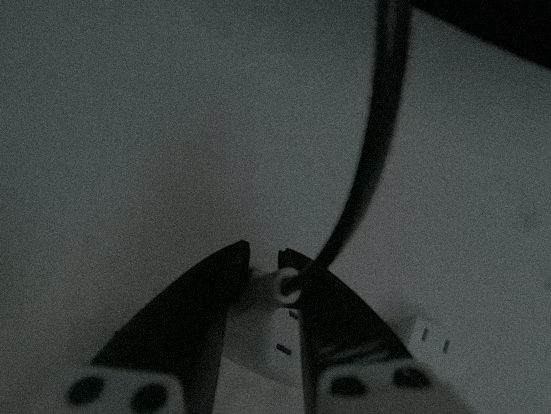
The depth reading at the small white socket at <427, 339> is 221 mm.
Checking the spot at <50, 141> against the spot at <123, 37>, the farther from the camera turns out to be the spot at <123, 37>.
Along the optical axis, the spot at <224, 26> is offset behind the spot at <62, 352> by 131 mm.
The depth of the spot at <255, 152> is 292 mm.
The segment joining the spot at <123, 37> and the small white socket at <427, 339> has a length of 350 mm.
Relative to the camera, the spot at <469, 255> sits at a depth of 248 mm.
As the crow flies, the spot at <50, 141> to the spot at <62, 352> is 167 mm.
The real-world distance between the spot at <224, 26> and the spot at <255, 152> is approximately 146 mm.
